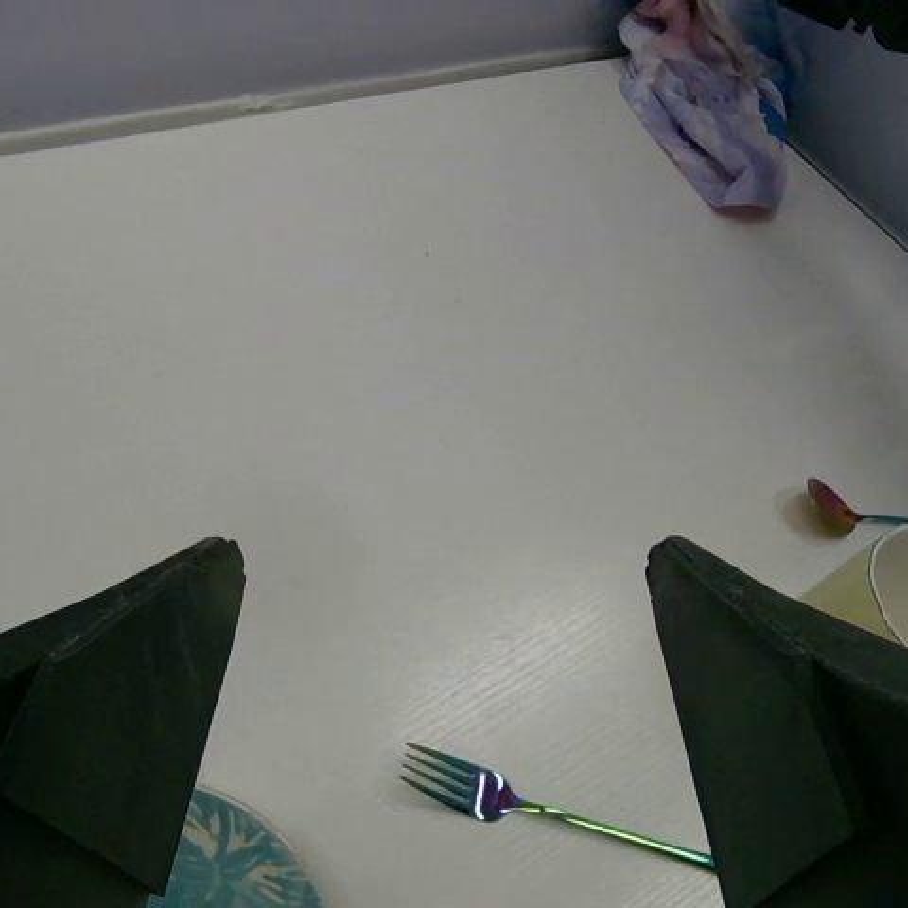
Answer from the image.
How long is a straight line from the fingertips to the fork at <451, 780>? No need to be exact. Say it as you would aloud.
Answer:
Twenty-five centimetres.
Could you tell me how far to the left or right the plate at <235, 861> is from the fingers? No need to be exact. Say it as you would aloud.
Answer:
Left by ten centimetres.
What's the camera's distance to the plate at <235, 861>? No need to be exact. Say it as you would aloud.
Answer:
Thirty-one centimetres.
